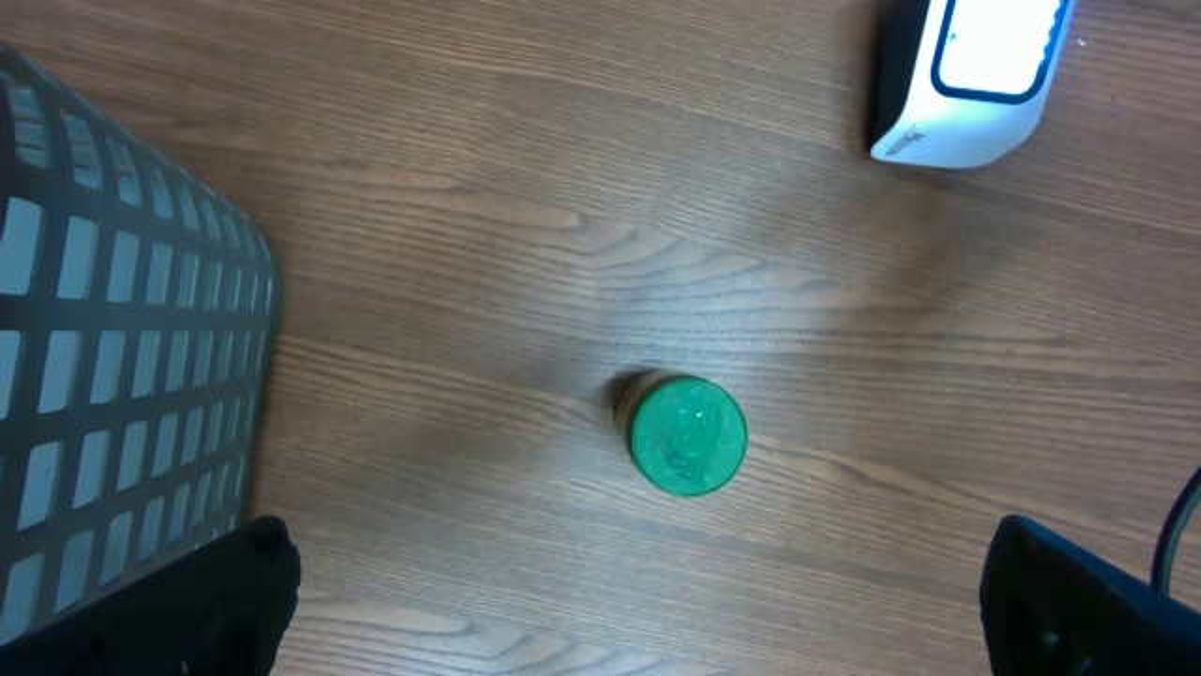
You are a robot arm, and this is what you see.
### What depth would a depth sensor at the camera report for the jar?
13.1 in

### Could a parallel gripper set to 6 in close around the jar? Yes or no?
yes

